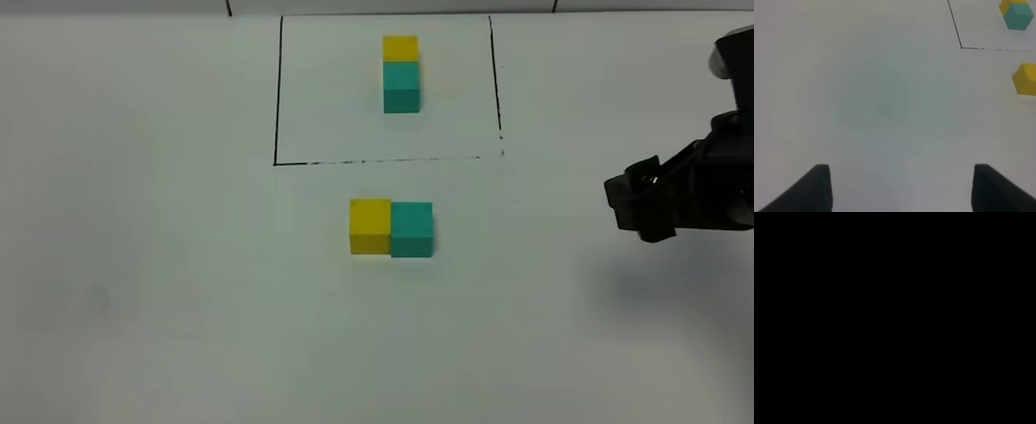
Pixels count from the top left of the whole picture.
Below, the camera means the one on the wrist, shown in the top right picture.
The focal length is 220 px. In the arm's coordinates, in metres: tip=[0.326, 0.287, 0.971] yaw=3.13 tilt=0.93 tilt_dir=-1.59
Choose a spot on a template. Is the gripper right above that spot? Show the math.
Template: pixel (1016, 13)
Going straight down, the gripper lands at: (893, 210)
Gap right in the picture: about 0.233 m
Gap up in the picture: about 0.334 m
Picture right, in the arm's axes = (cos(yaw), sin(yaw)) = (cos(3.13), sin(3.13)) = (-1.000, 0.012)
Picture up, in the arm's axes = (-sin(yaw), cos(yaw)) = (-0.012, -1.000)
Move = gap right * picture right + gap up * picture up = 0.233 * (-1.000, 0.012) + 0.334 * (-0.012, -1.000) = (-0.237, -0.331) m
Target = tip + move = (0.326, 0.287) + (-0.237, -0.331) = (0.089, -0.044) m
Distance to move = sqrt((-0.237)^2 + (-0.331)^2) = 0.407 m
Lined up (within 0.02 m)? 0.407 >= 0.02, so no
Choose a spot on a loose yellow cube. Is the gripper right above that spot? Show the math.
Loose yellow cube: pixel (1025, 79)
Going straight down, the gripper lands at: (893, 210)
Gap right in the picture: about 0.203 m
Gap up in the picture: about 0.180 m
Picture right, in the arm's axes = (cos(yaw), sin(yaw)) = (cos(3.13), sin(3.13)) = (-1.000, 0.012)
Picture up, in the arm's axes = (-sin(yaw), cos(yaw)) = (-0.012, -1.000)
Move = gap right * picture right + gap up * picture up = 0.203 * (-1.000, 0.012) + 0.180 * (-0.012, -1.000) = (-0.205, -0.178) m
Target = tip + move = (0.326, 0.287) + (-0.205, -0.178) = (0.121, 0.109) m
Distance to move = sqrt((-0.205)^2 + (-0.178)^2) = 0.271 m
Lined up (within 0.02 m)? 0.271 >= 0.02, so no
